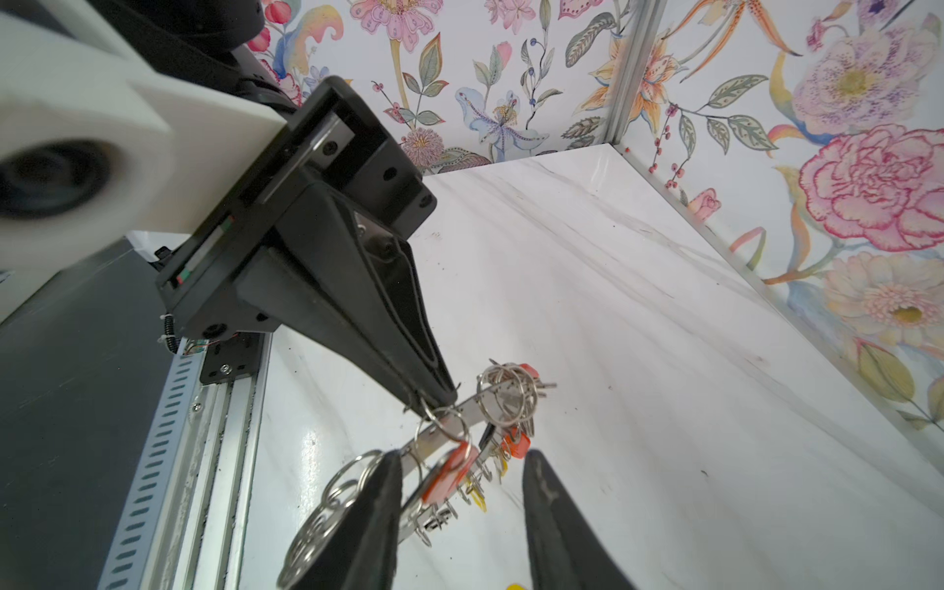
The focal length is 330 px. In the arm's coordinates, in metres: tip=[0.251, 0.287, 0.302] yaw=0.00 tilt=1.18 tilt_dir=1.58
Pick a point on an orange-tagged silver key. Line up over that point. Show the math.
Orange-tagged silver key: at (449, 475)
Spot straight below the gripper: (457, 485)
Offset right in the image ≈ -0.003 m
Offset up in the image ≈ 0.003 m
Image right, in the arm's axes = (cos(yaw), sin(yaw)) = (cos(0.00), sin(0.00)) = (1.000, 0.000)
Image up, in the arm's axes = (-sin(yaw), cos(yaw)) = (0.000, 1.000)
Move = offset right · image right + offset up · image up = -0.003 · (1.000, 0.000) + 0.003 · (0.000, 1.000) = (-0.003, 0.003) m
Goal = tip + move = (0.251, 0.287) + (-0.003, 0.003) = (0.248, 0.290) m
Distance to move = √((-0.003)² + 0.003²) = 0.004 m
Lined up before moving (within 0.02 m)? 0.004 < 0.02, so yes
